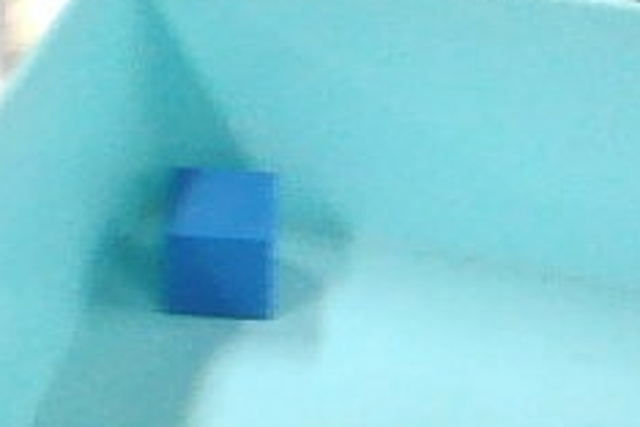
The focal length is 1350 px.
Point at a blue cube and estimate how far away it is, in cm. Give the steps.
Location: (220, 239)
Endpoints: (221, 171), (221, 316)
Size in pixels = 316 - 171 = 145 px
True size ≈ 4.6 cm
Depth = focal length * true size / size in pixels = 1350 * 4.6 / 145 = 42.8 cm
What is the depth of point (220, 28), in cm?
43.0
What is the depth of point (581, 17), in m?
0.40
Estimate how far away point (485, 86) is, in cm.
41.6
